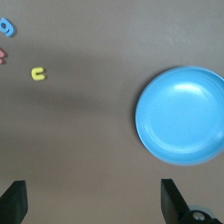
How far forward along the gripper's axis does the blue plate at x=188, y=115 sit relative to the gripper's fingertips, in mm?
289 millimetres
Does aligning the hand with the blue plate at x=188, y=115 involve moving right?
yep
